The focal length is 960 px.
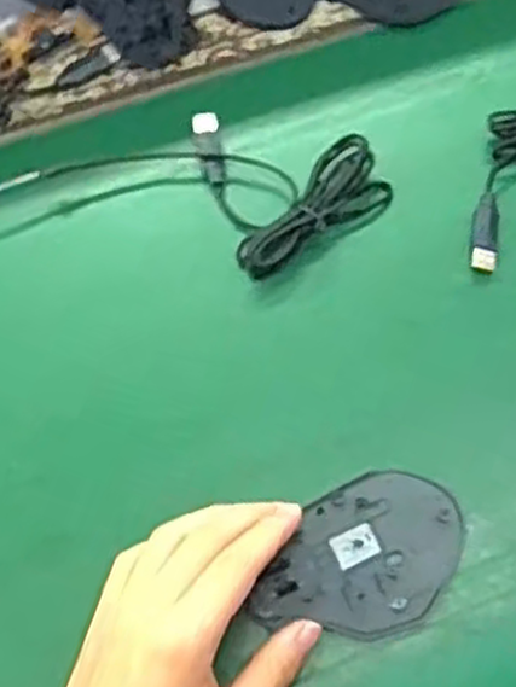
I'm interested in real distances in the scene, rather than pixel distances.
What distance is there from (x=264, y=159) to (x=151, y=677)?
30.0 centimetres

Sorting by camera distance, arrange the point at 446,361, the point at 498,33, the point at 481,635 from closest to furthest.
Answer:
the point at 481,635
the point at 446,361
the point at 498,33

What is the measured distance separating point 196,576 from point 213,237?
0.680ft

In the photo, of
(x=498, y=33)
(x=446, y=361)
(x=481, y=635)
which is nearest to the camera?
(x=481, y=635)

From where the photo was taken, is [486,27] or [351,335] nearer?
[351,335]

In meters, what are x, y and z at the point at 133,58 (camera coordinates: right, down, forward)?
(-0.078, -0.180, 0.608)

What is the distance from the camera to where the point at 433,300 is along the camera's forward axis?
53.3 cm

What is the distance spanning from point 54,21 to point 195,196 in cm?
16.1

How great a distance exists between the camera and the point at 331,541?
18.78 inches

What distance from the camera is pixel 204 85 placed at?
1.960ft

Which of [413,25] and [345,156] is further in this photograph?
[413,25]

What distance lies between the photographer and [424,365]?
520 mm

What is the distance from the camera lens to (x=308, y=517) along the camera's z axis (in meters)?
0.48

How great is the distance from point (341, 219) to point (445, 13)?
0.18m

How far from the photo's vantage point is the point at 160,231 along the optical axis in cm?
56.0

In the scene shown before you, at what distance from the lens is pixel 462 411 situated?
0.51 m

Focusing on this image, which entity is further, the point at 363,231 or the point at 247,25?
the point at 247,25

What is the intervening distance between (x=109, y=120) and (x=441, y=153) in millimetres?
204

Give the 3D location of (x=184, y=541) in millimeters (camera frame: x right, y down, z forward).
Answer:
(-33, 90, 447)

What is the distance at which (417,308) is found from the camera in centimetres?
53.3

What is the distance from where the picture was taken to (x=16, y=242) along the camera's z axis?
56.2 centimetres

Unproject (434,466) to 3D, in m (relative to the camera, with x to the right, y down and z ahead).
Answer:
(0.092, 0.064, 0.497)
